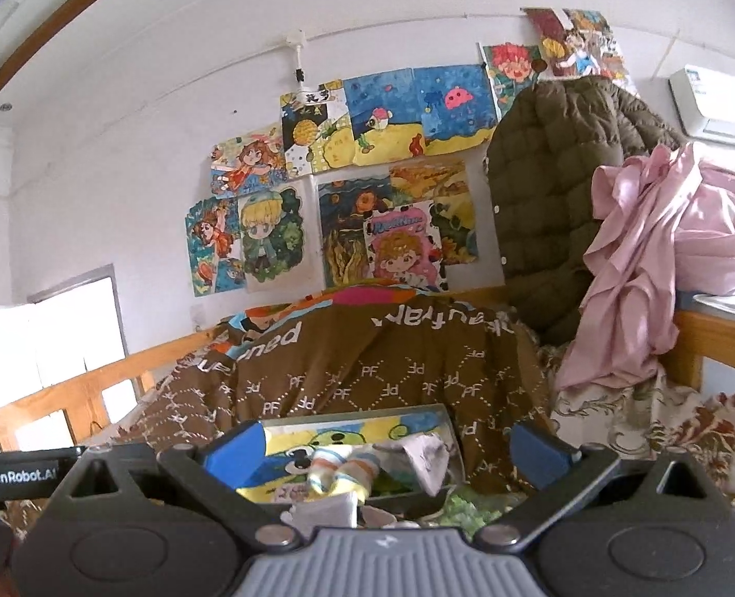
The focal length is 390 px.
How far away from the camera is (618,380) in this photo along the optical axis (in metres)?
0.462

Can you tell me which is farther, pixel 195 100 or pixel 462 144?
pixel 195 100

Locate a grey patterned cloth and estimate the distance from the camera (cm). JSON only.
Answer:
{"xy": [425, 458], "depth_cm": 42.4}

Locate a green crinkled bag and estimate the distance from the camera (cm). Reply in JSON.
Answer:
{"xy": [466, 507], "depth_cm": 33.8}

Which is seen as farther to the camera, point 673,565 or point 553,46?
point 553,46

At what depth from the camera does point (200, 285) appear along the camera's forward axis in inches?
56.65

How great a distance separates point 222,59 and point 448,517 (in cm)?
176.4

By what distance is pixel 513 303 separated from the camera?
3.043ft

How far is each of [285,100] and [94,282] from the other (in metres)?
1.253

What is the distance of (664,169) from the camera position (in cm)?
50.1

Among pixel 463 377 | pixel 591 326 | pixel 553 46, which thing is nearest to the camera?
pixel 591 326

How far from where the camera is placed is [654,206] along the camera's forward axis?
0.490 meters

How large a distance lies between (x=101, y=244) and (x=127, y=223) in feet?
0.695

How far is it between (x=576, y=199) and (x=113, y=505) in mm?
843

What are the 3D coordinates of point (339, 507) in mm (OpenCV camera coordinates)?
(-27, 186, 307)

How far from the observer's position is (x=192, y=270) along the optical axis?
1442mm

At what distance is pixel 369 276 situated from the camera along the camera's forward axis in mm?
1311

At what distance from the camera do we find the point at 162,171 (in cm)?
144.0

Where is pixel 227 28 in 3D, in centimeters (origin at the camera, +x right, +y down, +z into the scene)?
(-64.1, -123.0, 133.2)
